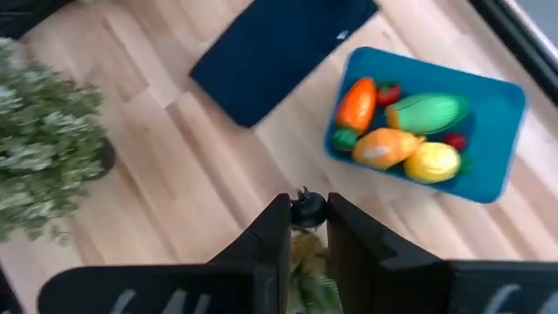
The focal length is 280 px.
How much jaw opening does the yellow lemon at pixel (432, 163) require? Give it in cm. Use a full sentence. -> A grasp on the yellow lemon at pixel (432, 163) requires a jaw opening of about 6.0 centimetres.
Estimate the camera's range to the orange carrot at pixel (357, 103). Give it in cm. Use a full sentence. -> From the lens, the orange carrot at pixel (357, 103) is about 33.1 centimetres away.
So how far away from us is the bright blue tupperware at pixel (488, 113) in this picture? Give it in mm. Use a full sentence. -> Along the camera's viewing axis, the bright blue tupperware at pixel (488, 113) is 327 millimetres out.
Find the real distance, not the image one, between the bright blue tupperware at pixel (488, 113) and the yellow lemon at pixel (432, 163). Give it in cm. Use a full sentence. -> Measured in 3D, the distance from the bright blue tupperware at pixel (488, 113) to the yellow lemon at pixel (432, 163) is 9.9 centimetres.
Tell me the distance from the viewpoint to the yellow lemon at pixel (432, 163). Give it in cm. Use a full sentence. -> The estimated depth of the yellow lemon at pixel (432, 163) from the camera is 30.5 centimetres.
